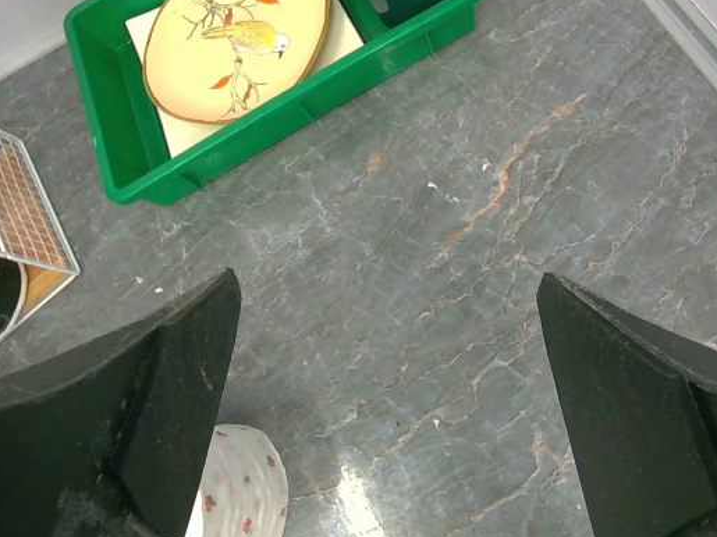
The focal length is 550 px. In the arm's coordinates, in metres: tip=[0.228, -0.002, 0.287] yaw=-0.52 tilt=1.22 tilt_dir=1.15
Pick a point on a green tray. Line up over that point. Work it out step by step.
Green tray: pixel (373, 63)
Going straight down, the gripper lands at: (495, 359)
Offset right in the image ≈ -0.081 m
Offset up in the image ≈ 0.245 m
Image right, in the arm's axes = (cos(yaw), sin(yaw)) = (cos(-0.52), sin(-0.52)) = (0.868, -0.497)
Image up, in the arm's axes = (-sin(yaw), cos(yaw)) = (0.497, 0.868)
Move = offset right * image right + offset up * image up = -0.081 * (0.868, -0.497) + 0.245 * (0.497, 0.868) = (0.051, 0.253) m
Goal = tip + move = (0.228, -0.002) + (0.051, 0.253) = (0.279, 0.251) m
Distance to move = sqrt(0.051^2 + 0.253^2) = 0.258 m
Already lined up (within 0.02 m)? 0.258 >= 0.02, so no
